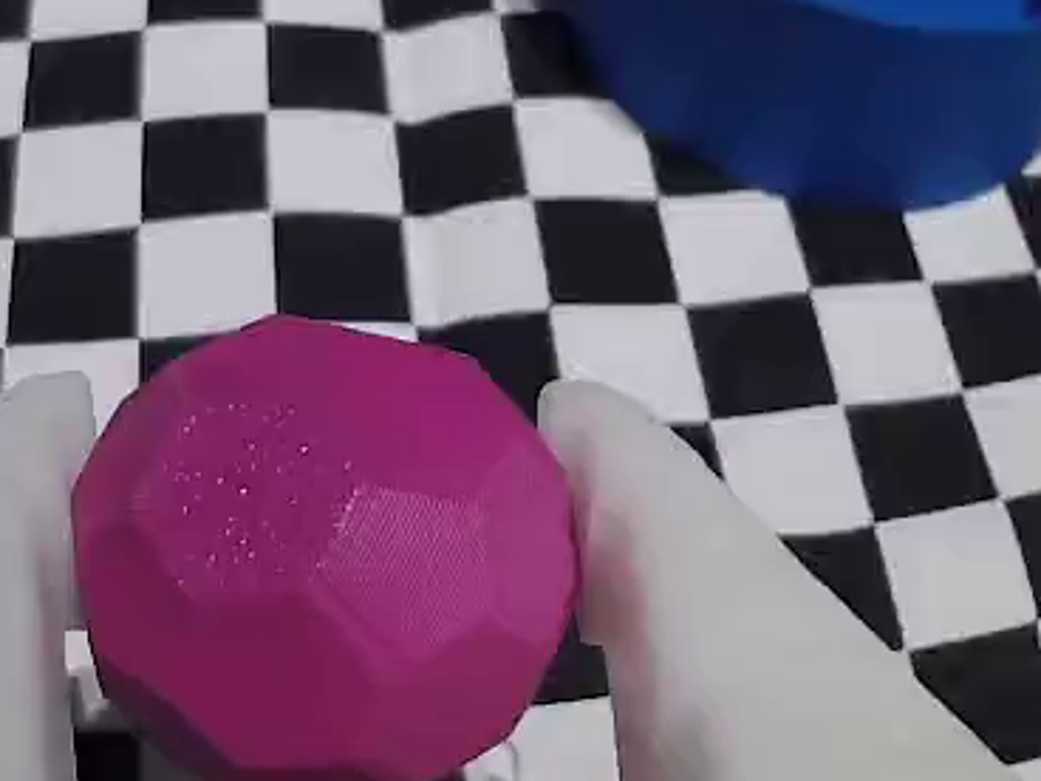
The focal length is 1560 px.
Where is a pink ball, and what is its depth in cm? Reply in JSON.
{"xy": [326, 530], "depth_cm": 9.8}
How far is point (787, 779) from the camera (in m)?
0.07
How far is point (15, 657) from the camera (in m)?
0.09
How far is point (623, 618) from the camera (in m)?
0.09
